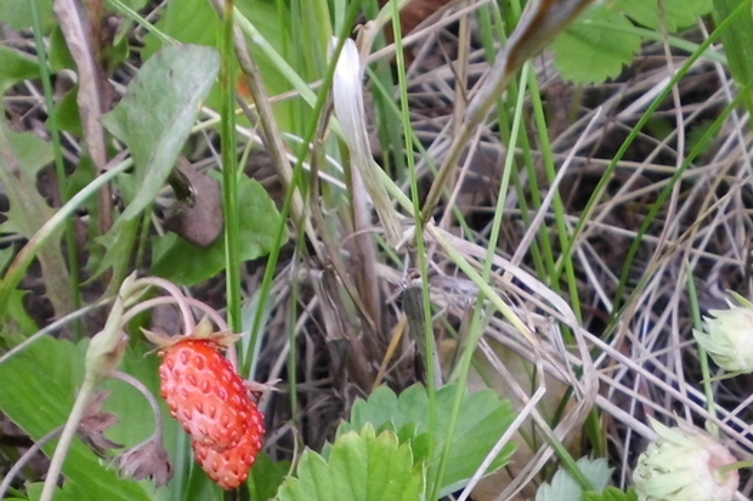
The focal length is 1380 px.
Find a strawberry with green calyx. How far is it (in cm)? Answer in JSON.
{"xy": [211, 402], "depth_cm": 14.8}
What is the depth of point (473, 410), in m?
0.177
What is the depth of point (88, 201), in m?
0.194
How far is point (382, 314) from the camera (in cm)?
19.0
